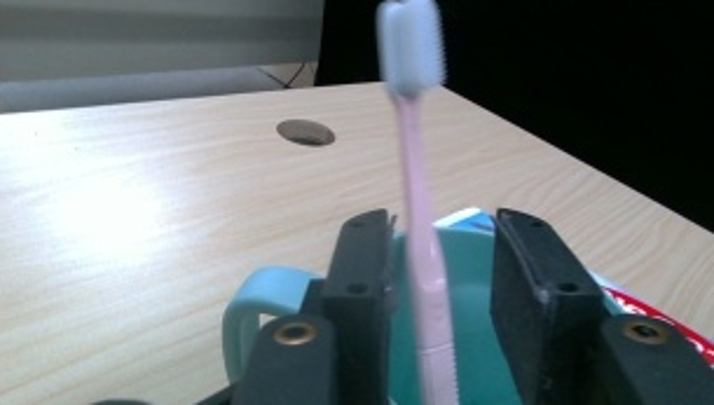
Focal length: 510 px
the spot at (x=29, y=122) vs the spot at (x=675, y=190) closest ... The spot at (x=29, y=122)
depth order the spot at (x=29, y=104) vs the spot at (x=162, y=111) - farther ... The spot at (x=29, y=104)
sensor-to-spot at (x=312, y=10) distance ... 173.9 cm
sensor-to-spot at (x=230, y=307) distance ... 13.3 cm
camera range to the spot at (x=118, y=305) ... 23.8 cm
